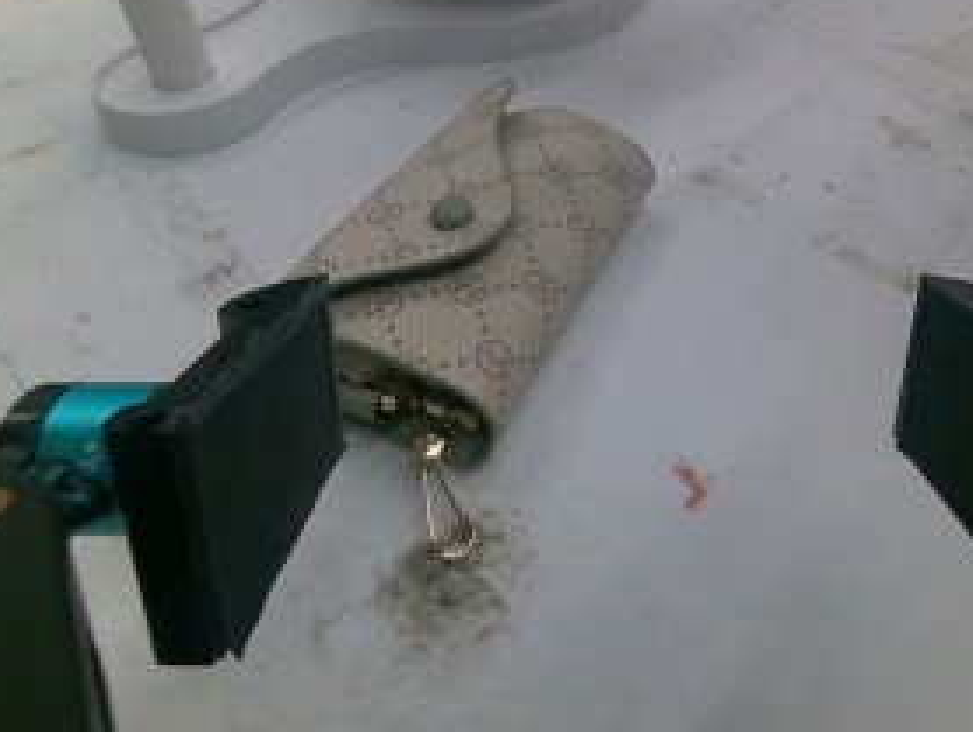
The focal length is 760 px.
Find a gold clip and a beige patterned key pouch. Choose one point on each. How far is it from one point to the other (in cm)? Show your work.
Gold clip: pixel (432, 443), depth: about 16.4 cm
Beige patterned key pouch: pixel (463, 260), depth: about 17.4 cm
Difference across the image: about 4.0 cm
Depth difference = 17.4 - 16.4 = 1.0 cm
Straight-line distance = sqrt(difference across the image^2 + depth difference^2) = sqrt(4.0^2 + 1.0^2) = 4.1 cm
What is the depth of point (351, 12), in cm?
29.0
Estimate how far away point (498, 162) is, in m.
0.190
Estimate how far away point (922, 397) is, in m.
0.103
